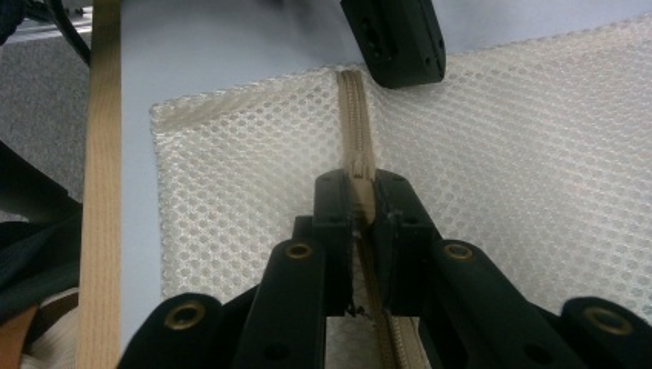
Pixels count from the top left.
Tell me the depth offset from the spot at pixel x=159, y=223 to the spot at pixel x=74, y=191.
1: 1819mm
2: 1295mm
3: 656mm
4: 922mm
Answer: 3: 656mm
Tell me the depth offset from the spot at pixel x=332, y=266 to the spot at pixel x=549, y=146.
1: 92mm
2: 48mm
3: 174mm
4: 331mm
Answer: 2: 48mm
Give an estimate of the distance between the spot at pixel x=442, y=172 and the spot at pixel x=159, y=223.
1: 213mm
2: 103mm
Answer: 2: 103mm
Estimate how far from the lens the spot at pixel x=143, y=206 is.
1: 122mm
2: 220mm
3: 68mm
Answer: 1: 122mm
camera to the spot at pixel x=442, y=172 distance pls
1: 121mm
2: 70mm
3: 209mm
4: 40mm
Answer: 1: 121mm
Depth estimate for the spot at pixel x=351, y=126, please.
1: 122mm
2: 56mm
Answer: 1: 122mm
